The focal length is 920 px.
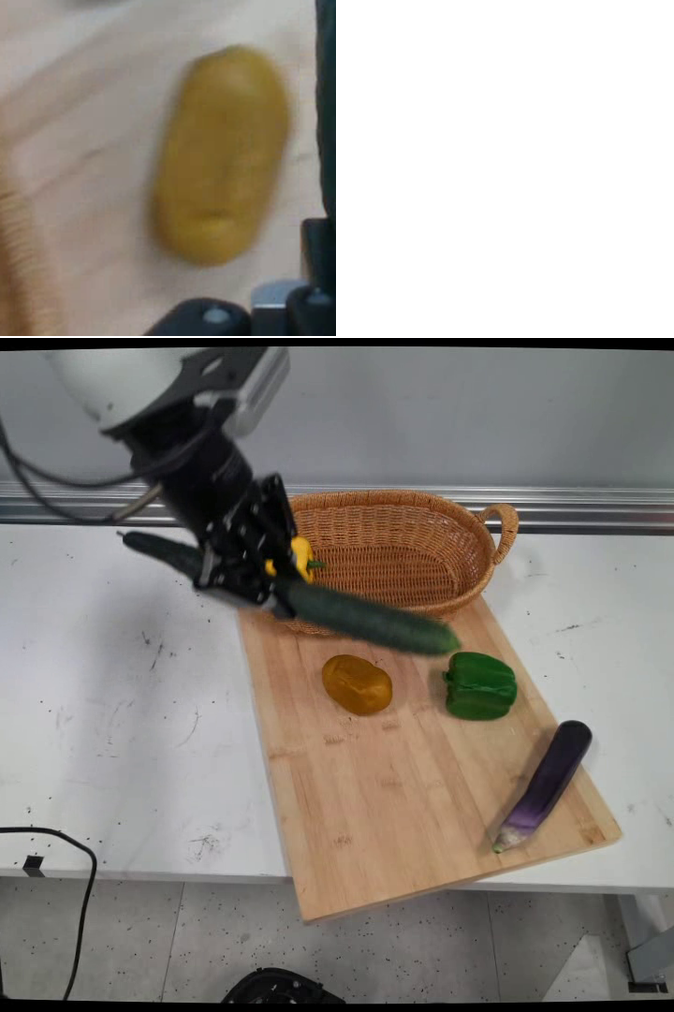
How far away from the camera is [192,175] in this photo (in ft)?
1.210

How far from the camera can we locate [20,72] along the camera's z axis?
0.439 metres

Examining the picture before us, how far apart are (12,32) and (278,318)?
0.326 metres

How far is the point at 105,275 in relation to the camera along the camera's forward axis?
1.375 feet

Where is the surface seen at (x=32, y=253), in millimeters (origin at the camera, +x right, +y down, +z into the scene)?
(-51, 32, 362)

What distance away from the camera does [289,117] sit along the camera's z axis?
1.255 ft

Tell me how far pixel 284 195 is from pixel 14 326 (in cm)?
12.9

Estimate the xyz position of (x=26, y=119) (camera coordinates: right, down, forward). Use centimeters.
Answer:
(-6.5, -2.3, 43.6)

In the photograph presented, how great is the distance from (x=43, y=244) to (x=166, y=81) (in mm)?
92

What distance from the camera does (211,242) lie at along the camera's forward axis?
1.227 ft

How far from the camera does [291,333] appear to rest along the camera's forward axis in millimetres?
136

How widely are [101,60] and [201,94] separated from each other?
0.269ft

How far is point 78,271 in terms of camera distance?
422 millimetres

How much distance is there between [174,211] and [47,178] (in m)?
0.082

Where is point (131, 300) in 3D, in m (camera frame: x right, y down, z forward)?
(-0.016, 0.058, 0.415)

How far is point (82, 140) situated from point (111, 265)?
59 mm

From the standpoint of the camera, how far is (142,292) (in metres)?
0.415

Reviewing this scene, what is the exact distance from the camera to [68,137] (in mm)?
431
